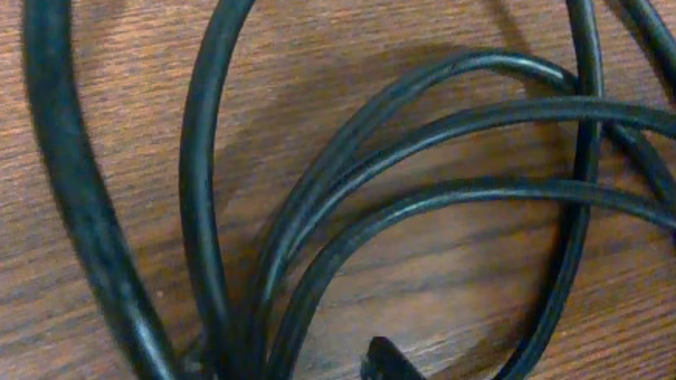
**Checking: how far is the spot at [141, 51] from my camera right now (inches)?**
4.2 inches

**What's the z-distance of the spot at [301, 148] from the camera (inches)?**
4.6 inches

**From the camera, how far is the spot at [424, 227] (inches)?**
4.9 inches

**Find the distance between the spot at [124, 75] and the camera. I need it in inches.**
4.2 inches

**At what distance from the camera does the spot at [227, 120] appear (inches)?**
4.4 inches

